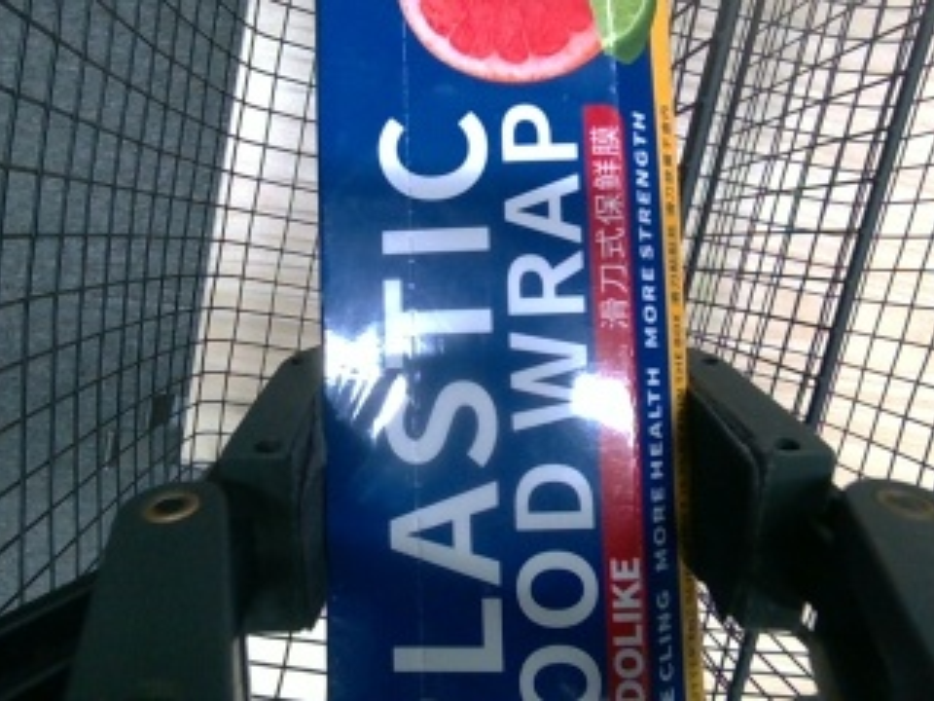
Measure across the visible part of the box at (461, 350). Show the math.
Real span ~ 4.7 cm
Edge pixels: (323, 353), (685, 347)
Apparent span = sqrt((685 - 323)**2 + (353 - 347)**2) = 362 px
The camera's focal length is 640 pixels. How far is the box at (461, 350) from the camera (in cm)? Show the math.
Distance = focal length * real span / apparent span = 640 * 4.7 / 362 = 8.3 cm
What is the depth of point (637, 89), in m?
0.082
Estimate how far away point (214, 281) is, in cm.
29.2
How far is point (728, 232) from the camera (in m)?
0.303
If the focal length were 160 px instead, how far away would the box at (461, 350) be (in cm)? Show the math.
Distance = focal length * real span / apparent span = 160 * 4.7 / 362 = 2.1 cm
